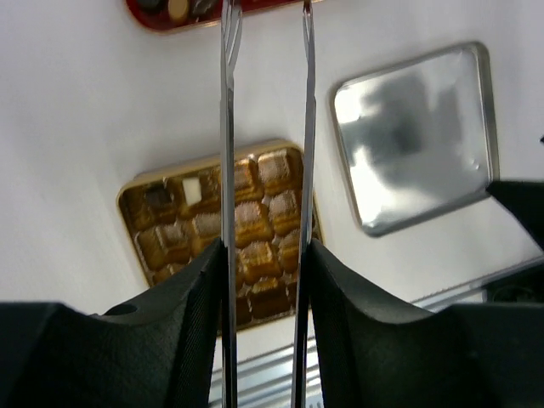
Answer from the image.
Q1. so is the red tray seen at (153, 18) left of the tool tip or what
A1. yes

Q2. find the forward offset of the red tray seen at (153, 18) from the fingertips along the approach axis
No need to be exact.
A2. 10 inches

